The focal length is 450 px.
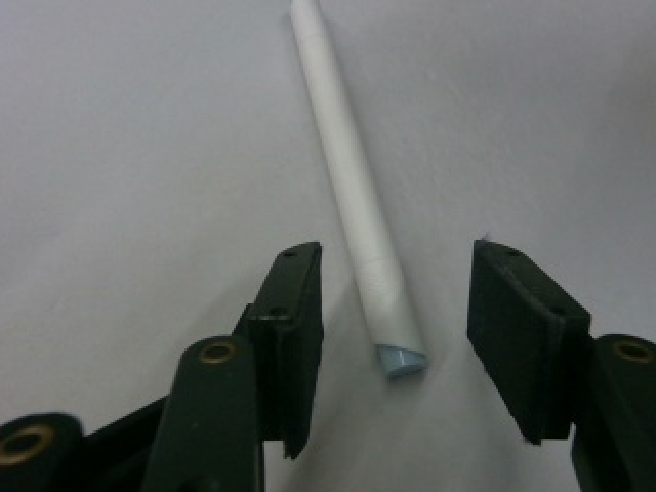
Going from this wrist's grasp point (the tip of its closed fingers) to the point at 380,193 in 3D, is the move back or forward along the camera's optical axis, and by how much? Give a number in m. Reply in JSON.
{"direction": "forward", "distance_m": 0.032}

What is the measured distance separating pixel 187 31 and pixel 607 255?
0.177 meters

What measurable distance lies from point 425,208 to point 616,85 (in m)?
0.099

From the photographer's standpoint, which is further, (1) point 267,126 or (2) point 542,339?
(1) point 267,126

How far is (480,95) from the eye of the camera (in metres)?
0.163

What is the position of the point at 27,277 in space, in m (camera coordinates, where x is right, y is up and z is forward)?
(-0.085, -0.009, 0.132)

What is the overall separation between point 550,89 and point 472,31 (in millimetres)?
42

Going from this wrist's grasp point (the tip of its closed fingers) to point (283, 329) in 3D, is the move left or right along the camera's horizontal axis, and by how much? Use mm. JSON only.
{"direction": "left", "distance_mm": 25}

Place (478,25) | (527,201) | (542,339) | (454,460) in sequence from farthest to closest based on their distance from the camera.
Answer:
(478,25)
(527,201)
(454,460)
(542,339)

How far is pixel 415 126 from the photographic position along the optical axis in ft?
0.514

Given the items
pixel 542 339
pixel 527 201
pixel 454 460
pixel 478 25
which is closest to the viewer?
pixel 542 339

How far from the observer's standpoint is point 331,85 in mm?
155

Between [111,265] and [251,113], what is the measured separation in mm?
70

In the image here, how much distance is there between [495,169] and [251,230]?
0.273 feet

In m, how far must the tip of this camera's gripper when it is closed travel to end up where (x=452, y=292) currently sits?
0.024

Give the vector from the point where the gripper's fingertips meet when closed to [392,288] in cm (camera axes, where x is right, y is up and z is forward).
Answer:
(-0.1, -0.5, 0.5)

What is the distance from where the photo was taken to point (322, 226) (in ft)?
0.452

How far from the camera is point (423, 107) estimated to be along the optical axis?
0.161 meters

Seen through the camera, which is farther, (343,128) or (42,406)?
(343,128)

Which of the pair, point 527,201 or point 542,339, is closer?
point 542,339

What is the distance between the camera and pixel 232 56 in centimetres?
17.6

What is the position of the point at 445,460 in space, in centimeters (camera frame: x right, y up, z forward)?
(2.9, -5.2, 10.6)

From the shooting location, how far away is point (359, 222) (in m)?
0.127

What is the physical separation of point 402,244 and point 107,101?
0.390 feet

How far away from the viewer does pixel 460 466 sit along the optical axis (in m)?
0.105

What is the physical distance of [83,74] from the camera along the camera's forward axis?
17.2cm

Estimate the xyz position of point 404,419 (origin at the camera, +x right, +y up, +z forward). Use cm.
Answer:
(1.9, -4.4, 11.1)
